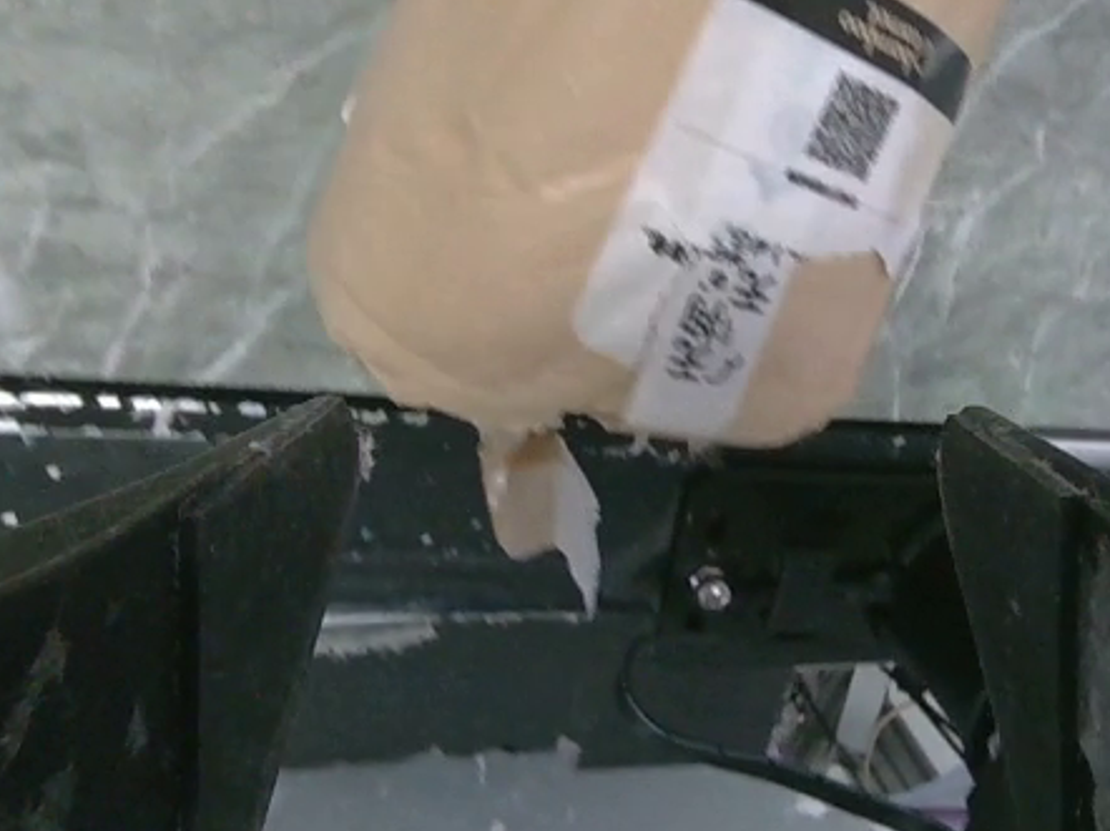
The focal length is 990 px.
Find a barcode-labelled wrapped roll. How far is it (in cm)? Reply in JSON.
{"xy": [669, 86], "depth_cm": 14.3}
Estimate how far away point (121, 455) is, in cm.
23.8
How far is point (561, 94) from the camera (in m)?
0.143
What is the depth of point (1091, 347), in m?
0.316
